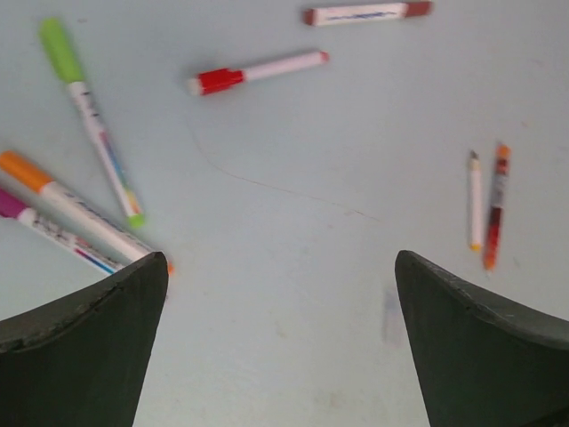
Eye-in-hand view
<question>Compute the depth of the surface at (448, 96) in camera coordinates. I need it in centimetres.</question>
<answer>I'd say 34.3 centimetres.</answer>
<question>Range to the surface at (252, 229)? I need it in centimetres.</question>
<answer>The depth is 27.9 centimetres.</answer>
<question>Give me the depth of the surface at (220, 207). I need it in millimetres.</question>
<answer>Close to 273 millimetres.</answer>
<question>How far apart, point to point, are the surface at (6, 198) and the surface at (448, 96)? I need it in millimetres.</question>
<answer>Somewhere around 348 millimetres.</answer>
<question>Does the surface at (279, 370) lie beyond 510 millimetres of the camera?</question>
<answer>Nope.</answer>
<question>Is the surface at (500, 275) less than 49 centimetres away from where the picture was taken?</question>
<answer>Yep.</answer>
